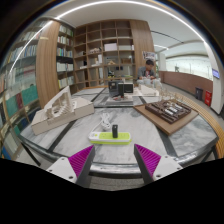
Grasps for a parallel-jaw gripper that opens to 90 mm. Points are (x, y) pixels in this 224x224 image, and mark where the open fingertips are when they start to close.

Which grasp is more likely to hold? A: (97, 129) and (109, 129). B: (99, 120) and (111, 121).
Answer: B

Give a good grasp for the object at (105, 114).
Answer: [[100, 121], [110, 121]]

